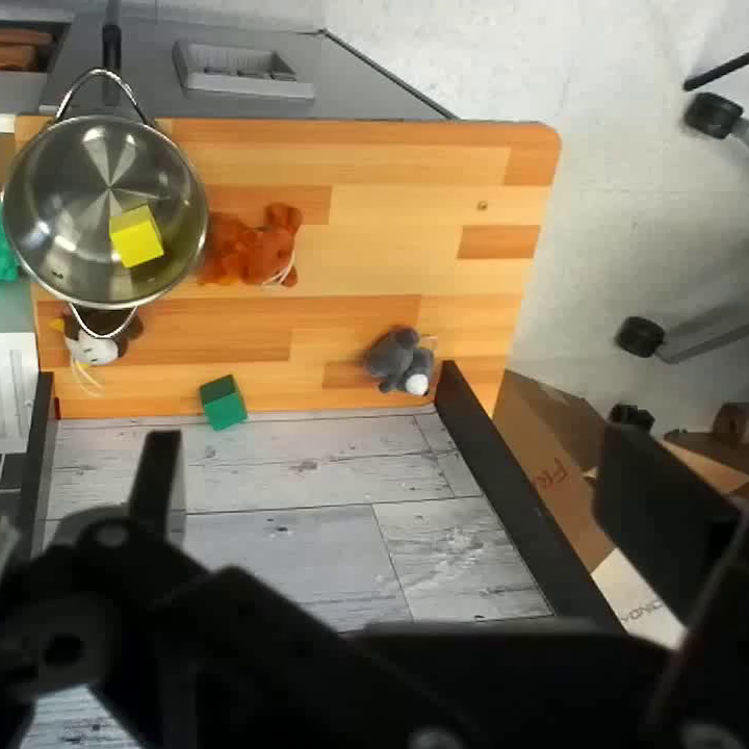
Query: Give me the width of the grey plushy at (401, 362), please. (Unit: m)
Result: about 0.051 metres
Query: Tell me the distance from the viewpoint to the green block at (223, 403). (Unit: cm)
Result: about 63.8 centimetres
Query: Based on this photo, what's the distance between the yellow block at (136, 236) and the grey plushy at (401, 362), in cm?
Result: about 23.9 centimetres
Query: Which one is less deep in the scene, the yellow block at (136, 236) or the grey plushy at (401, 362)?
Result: the yellow block
